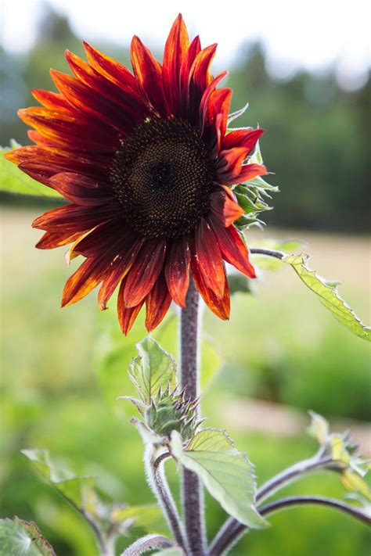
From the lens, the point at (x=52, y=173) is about 497 mm away.
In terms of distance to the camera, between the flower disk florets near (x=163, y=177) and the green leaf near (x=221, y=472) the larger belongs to the flower disk florets.
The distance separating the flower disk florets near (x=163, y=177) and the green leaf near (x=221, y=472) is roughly 164 mm.
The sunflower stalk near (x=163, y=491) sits 479 mm from the camera.
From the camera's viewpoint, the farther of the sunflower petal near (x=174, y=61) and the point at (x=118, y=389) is the point at (x=118, y=389).
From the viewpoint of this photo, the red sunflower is 520 mm away.
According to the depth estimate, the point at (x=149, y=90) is 497 mm from the camera.
